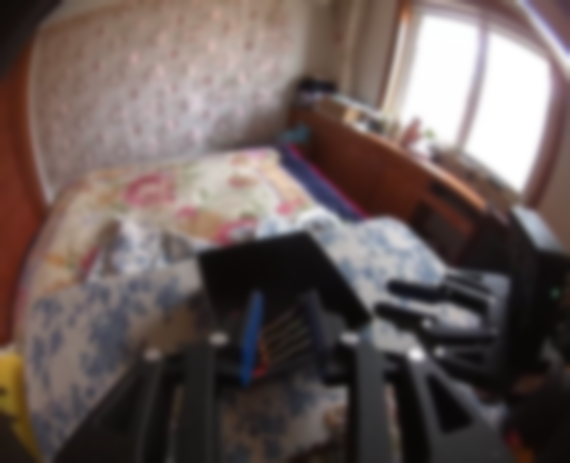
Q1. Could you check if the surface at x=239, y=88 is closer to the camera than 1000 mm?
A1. no

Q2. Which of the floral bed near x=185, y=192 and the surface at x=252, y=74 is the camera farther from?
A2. the surface at x=252, y=74

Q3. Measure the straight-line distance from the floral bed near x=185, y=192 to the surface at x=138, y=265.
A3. 458 mm

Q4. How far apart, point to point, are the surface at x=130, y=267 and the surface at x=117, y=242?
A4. 124 mm

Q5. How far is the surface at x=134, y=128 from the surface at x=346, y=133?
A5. 1691 mm

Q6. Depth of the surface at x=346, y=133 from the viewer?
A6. 1453 mm

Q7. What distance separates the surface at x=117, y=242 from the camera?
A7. 531 mm

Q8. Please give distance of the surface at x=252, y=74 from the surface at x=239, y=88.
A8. 175 mm

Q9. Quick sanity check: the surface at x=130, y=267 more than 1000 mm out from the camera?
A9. no

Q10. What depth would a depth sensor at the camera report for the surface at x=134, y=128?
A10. 1297 mm

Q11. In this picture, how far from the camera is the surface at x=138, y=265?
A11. 517 mm

